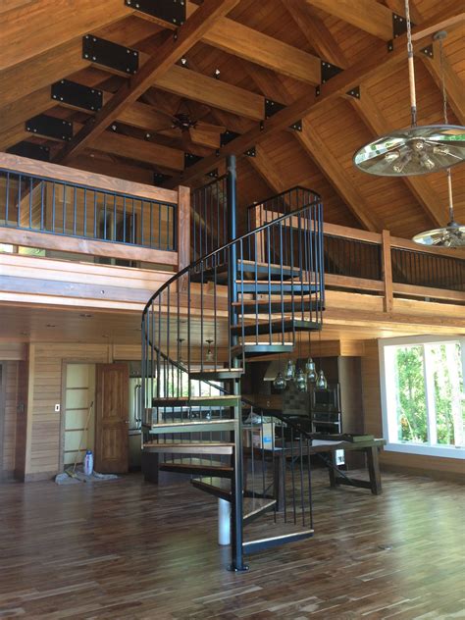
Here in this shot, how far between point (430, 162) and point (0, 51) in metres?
3.79

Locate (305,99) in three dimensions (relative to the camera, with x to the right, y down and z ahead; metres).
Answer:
(1.02, -2.92, 7.53)

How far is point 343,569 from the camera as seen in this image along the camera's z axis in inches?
185

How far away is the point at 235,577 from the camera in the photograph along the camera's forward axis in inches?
179

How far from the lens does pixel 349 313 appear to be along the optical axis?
699 centimetres

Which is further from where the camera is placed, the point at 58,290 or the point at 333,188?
the point at 333,188

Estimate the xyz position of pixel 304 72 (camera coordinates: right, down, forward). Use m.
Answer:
(0.95, -3.13, 7.14)

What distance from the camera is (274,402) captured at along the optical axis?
11.8 metres

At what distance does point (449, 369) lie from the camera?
925cm

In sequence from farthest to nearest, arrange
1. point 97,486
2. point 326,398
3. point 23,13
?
point 326,398 → point 97,486 → point 23,13

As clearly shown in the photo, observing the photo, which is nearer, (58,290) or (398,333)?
(58,290)

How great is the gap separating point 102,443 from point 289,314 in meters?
5.36

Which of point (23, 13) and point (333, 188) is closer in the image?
point (23, 13)

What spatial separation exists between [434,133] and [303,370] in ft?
27.4

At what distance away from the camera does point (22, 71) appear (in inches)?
231

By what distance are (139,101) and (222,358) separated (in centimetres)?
553

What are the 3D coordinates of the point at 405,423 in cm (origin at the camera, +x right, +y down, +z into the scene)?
(316, 207, 990)

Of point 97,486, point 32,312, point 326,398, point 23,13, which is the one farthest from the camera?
point 326,398

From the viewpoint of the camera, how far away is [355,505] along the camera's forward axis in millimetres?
7156

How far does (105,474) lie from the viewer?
9.70m

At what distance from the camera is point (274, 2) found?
7.00 metres

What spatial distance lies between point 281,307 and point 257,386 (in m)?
7.30

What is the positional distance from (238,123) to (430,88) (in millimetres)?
3028
